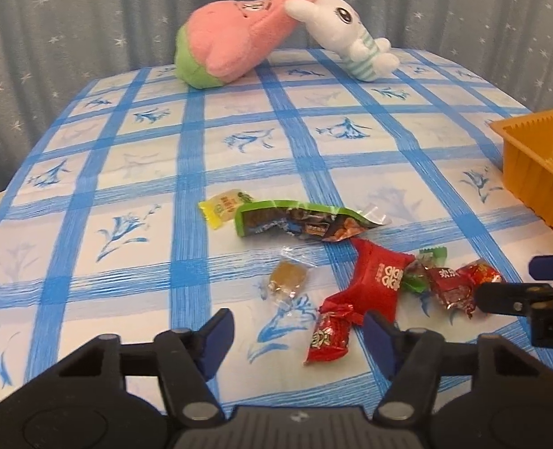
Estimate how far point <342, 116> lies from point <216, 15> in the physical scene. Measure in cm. 24.3
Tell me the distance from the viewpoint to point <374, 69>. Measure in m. 0.457
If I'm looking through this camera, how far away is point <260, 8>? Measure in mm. 434
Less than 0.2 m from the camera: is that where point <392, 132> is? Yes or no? no
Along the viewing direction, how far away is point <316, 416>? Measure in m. 0.058
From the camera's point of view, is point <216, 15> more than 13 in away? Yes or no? yes
